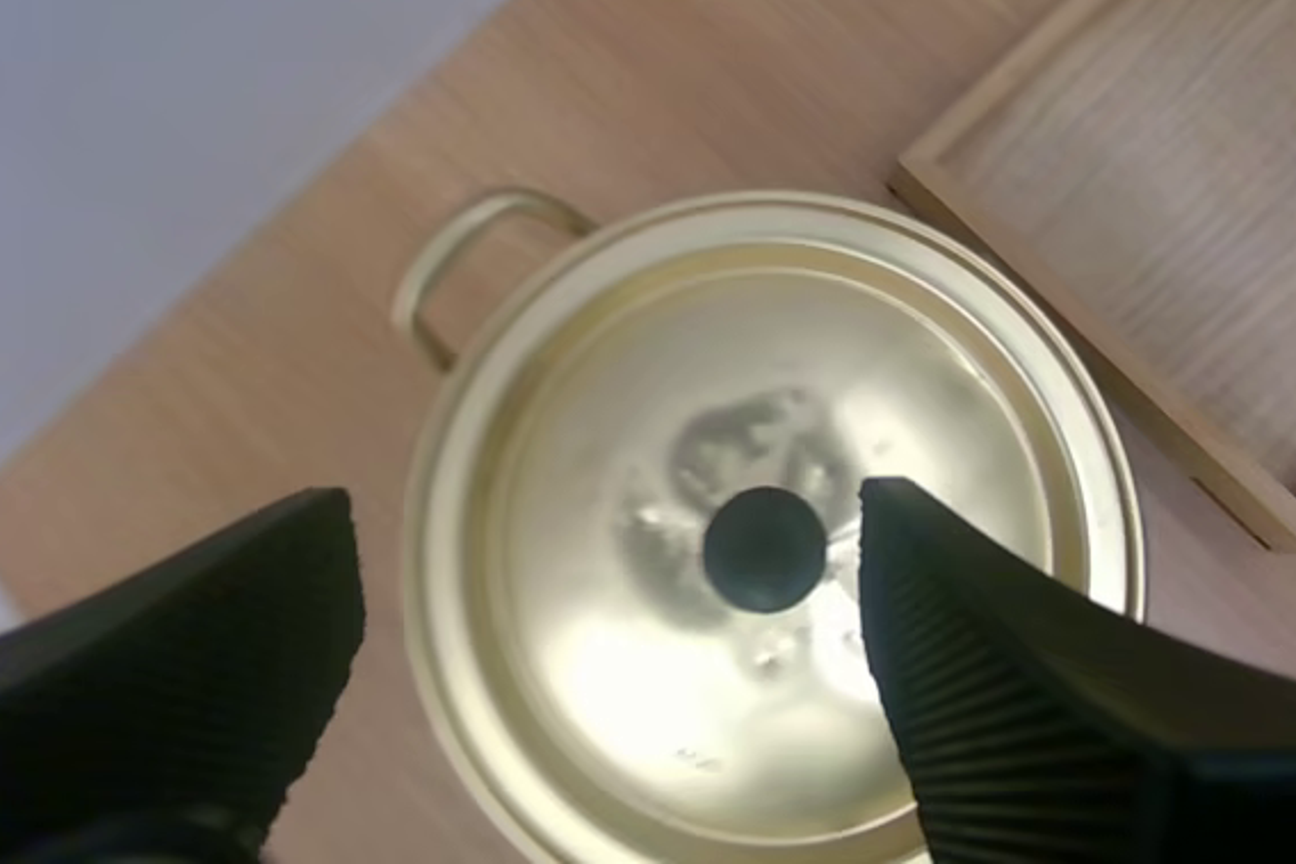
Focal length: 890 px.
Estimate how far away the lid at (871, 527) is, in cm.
21.0
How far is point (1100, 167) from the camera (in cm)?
28.2
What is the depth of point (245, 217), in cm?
32.1
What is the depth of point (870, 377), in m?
0.216
